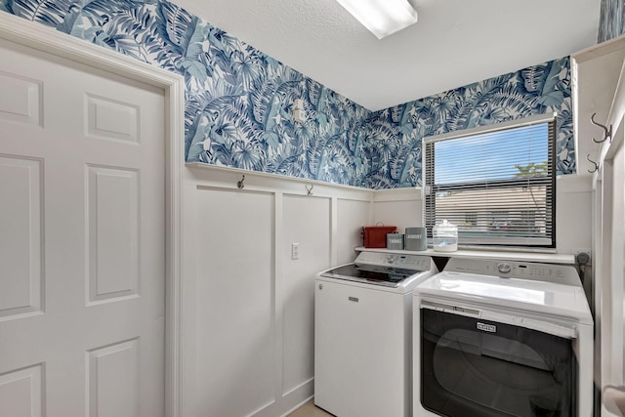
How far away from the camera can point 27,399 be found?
119cm

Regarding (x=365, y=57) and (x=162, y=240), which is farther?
(x=365, y=57)

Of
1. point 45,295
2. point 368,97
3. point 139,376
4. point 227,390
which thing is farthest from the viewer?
point 368,97

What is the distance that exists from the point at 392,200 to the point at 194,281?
1977mm

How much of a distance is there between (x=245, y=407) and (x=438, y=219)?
6.95ft

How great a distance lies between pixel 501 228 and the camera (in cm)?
235

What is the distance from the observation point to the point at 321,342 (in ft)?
6.94

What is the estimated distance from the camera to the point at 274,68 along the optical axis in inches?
82.0

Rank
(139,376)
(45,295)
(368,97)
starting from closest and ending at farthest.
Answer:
1. (45,295)
2. (139,376)
3. (368,97)

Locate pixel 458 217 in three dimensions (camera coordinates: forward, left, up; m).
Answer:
(2.57, -1.28, -0.08)

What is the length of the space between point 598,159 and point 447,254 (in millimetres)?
1056

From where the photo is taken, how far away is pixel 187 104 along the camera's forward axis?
63.0 inches

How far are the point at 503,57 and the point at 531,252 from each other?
1395 millimetres

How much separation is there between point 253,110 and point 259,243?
872 millimetres

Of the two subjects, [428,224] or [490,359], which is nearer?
[490,359]

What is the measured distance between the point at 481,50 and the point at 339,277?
180 cm

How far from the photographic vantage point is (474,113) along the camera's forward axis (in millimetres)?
2430

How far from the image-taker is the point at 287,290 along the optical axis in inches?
83.4

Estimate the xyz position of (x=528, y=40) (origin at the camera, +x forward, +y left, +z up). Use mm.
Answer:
(1835, -1349, 1048)

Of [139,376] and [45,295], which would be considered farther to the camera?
[139,376]

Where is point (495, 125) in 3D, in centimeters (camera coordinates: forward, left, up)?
(233, -145, 66)

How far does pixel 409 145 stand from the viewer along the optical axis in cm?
279

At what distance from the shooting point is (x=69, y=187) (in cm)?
127
